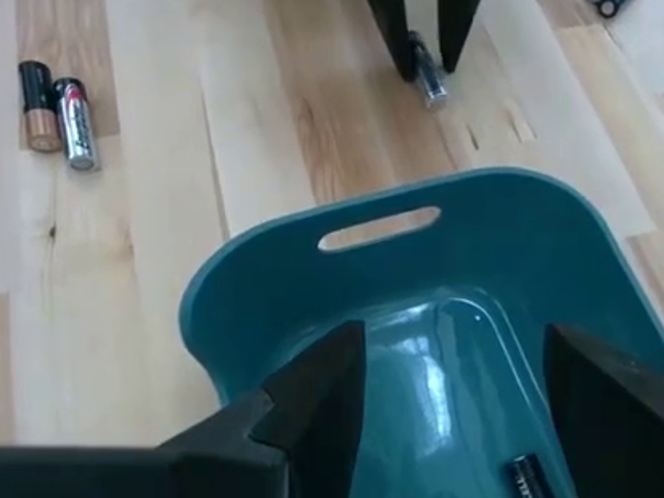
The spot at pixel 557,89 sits 29.7 centimetres from the camera.
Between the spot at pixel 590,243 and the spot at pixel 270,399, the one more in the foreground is the spot at pixel 270,399.
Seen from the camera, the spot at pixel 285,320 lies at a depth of 21.0 centimetres.
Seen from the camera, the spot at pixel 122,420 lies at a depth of 22.2 centimetres.
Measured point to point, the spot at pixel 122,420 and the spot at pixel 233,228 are 9.4 centimetres apart.
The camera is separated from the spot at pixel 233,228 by 25.8 centimetres.
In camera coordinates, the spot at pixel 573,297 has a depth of 19.1 centimetres.
